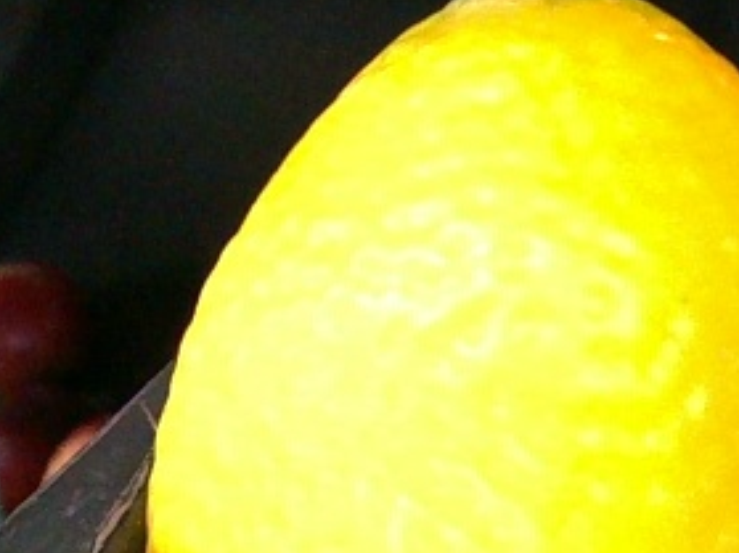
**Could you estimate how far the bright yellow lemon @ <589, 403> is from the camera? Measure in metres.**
0.06 m

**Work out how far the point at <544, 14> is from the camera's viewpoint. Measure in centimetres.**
7 cm

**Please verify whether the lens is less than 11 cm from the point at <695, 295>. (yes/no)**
yes

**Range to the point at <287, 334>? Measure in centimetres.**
7 cm

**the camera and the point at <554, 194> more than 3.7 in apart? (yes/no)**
no

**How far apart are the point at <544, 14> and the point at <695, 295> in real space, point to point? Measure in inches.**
1 in

